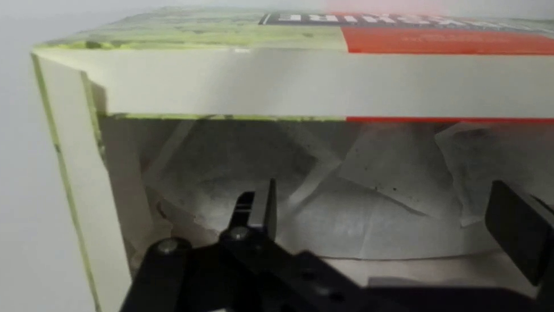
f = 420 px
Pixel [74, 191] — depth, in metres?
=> 0.141
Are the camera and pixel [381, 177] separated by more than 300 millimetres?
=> No
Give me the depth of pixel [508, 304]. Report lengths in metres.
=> 0.093
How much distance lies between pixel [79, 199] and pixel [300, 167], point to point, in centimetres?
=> 9.3
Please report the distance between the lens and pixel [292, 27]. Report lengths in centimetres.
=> 14.2
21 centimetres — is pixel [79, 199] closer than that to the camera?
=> Yes
